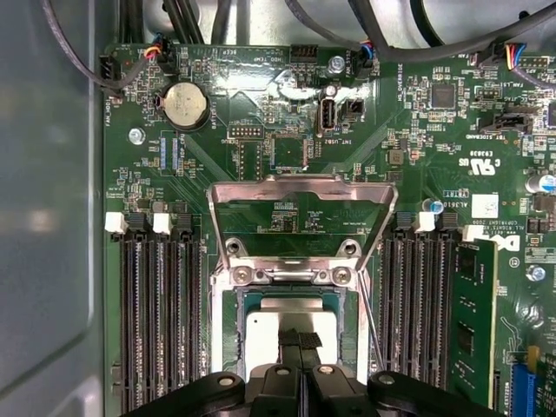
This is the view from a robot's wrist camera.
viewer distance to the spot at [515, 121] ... 6 inches.
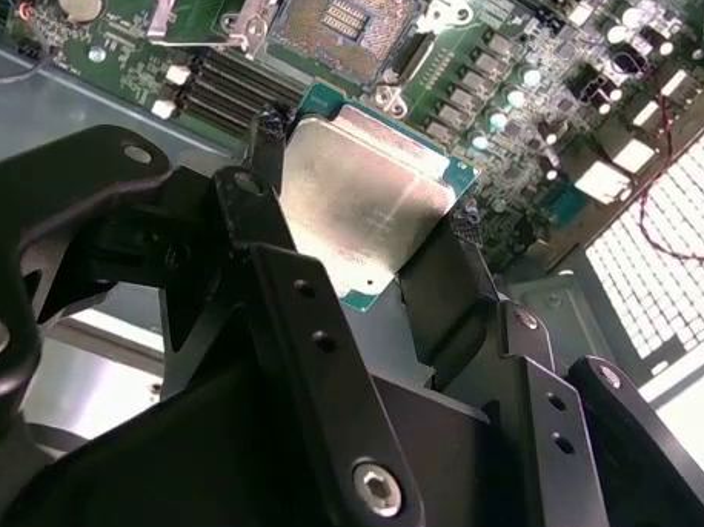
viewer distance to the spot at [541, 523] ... 3 inches.
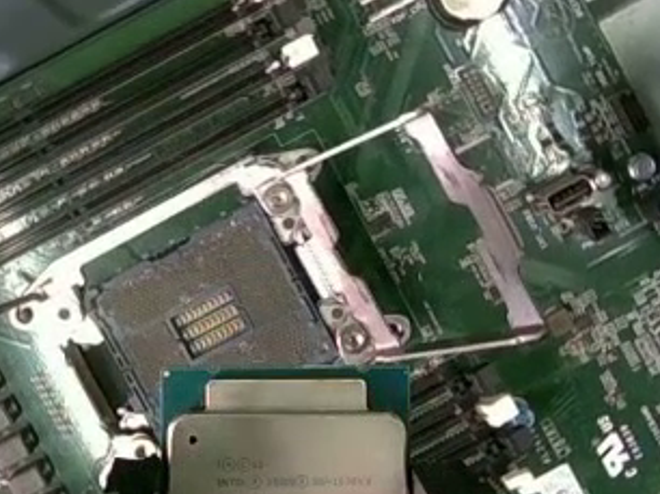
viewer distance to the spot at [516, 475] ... 10 inches.
